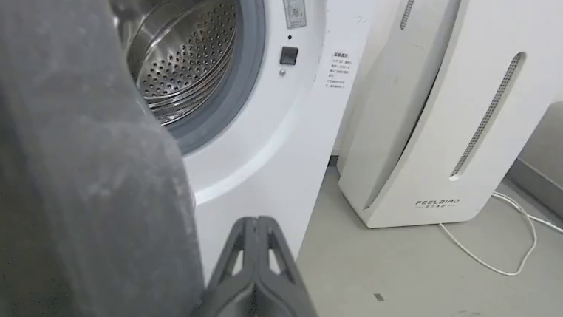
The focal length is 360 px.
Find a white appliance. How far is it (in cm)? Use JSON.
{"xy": [499, 7], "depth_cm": 63.9}
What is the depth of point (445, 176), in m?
0.910
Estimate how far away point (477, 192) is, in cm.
98.4
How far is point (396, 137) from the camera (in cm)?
85.1
